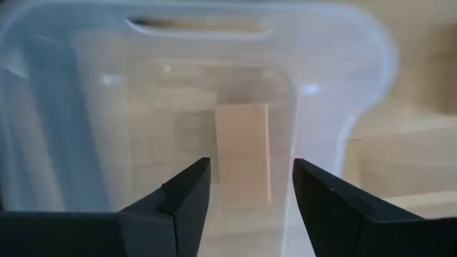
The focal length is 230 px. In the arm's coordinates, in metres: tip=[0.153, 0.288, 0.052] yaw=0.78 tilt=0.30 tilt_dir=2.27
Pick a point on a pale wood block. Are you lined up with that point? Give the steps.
Pale wood block: at (243, 154)
Going straight down, the gripper lands at: (244, 156)
Gap right in the picture ≈ -0.001 m
Gap up in the picture ≈ 0.001 m
Picture right, in the arm's axes = (cos(yaw), sin(yaw)) = (cos(0.78), sin(0.78)) = (0.711, 0.703)
Picture up, in the arm's axes = (-sin(yaw), cos(yaw)) = (-0.703, 0.711)
Move = gap right × picture right + gap up × picture up = -0.001 × (0.711, 0.703) + 0.001 × (-0.703, 0.711) = (-0.001, 0.000) m
New position = tip + move = (0.153, 0.288) + (-0.001, 0.000) = (0.152, 0.288) m
Length of the move = √((-0.001)² + 0.000²) = 0.001 m
Lined up (within 0.02 m)? 0.001 < 0.02, so yes
